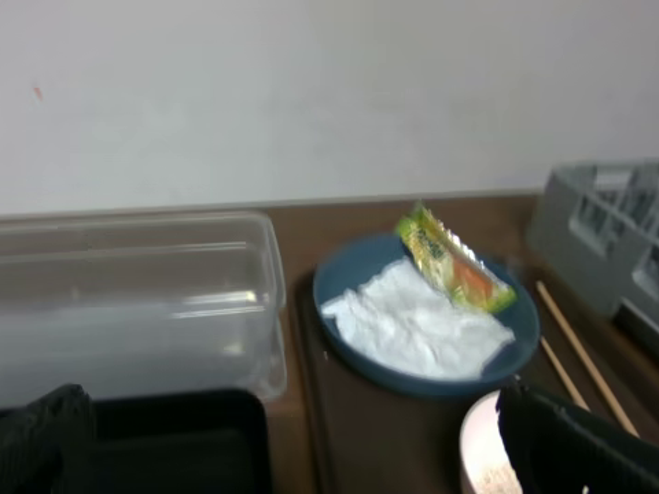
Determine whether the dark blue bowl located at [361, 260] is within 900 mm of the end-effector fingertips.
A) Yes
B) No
A

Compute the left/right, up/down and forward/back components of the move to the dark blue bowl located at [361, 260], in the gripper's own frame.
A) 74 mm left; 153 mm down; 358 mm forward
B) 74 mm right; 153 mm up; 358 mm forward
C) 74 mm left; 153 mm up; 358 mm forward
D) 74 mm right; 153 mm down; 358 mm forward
D

